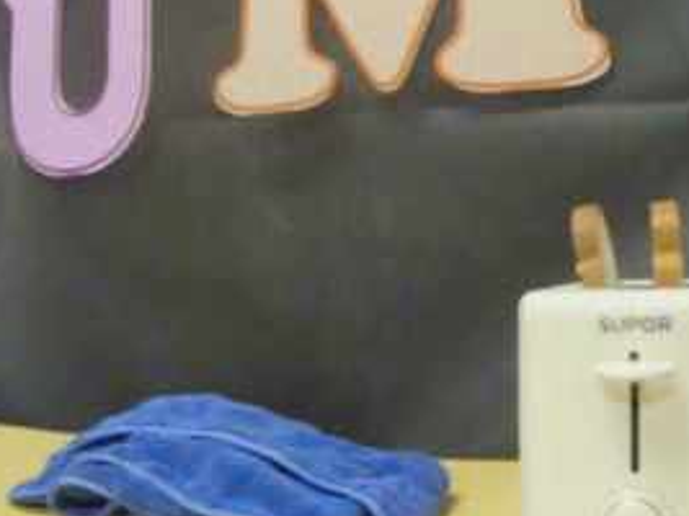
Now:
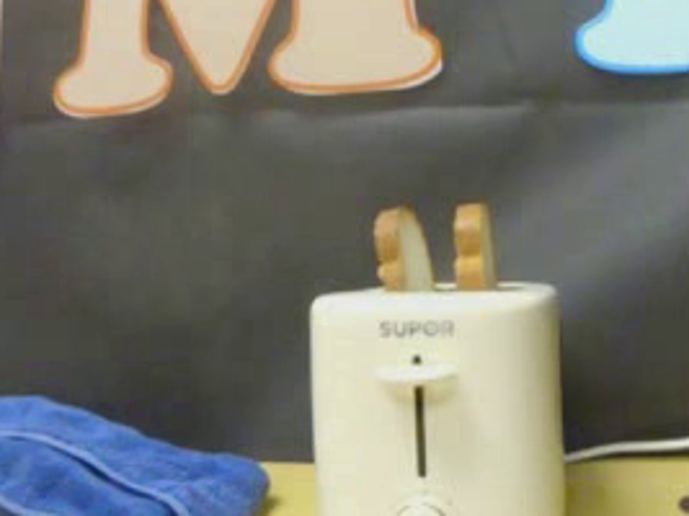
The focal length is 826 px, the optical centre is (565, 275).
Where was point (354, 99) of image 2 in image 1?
[522, 96]
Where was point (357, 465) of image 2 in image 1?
[566, 461]
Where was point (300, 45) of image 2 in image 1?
[466, 42]
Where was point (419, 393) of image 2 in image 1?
[635, 389]
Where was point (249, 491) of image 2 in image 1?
[432, 489]
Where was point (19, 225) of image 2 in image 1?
[177, 223]
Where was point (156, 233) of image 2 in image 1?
[323, 230]
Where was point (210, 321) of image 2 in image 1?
[375, 318]
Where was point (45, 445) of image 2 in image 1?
[228, 443]
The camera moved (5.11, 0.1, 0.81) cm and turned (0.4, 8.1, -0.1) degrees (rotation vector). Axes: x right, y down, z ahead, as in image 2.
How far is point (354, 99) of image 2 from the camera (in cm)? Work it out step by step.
In image 1: (522, 96)
Lens distortion: too large to triangulate
Depth ≈ 70.9 cm
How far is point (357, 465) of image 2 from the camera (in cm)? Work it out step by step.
In image 1: (566, 461)
Lens distortion: too large to triangulate
Depth ≈ 42.6 cm
